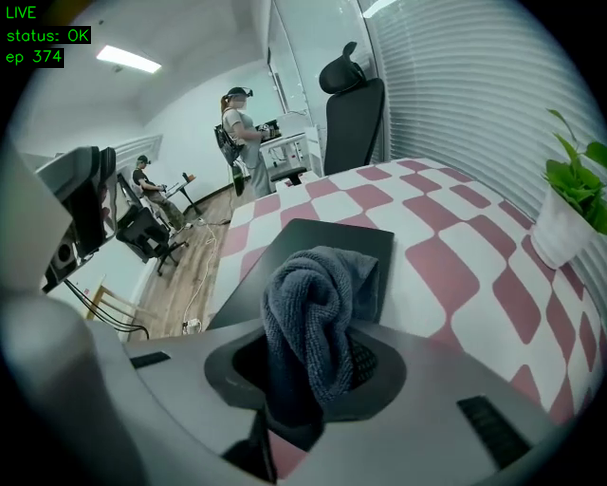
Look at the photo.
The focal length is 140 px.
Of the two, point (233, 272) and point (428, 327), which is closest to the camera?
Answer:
Point (428, 327)
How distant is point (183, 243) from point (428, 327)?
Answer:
Approx. 273.3 cm
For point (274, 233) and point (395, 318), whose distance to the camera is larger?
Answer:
Point (274, 233)
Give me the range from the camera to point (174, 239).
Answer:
Approx. 220.3 cm
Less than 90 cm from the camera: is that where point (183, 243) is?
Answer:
No
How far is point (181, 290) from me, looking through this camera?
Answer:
Approx. 126.2 cm
